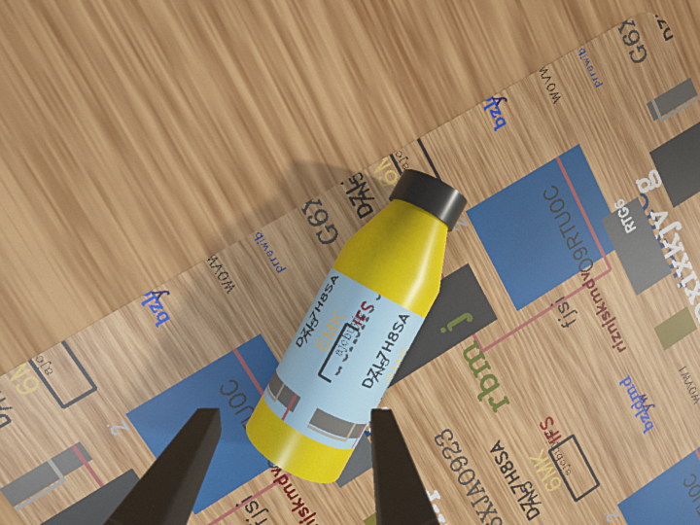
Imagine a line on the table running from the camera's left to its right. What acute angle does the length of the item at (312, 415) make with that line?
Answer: Roughly 61 degrees
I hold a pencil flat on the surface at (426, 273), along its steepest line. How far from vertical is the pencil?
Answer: Roughly 59 degrees
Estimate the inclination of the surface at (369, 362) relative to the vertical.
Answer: Roughly 79 degrees
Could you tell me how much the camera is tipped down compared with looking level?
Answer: Roughly 80 degrees
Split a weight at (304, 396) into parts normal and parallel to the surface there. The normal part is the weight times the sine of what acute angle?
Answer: Roughly 60 degrees
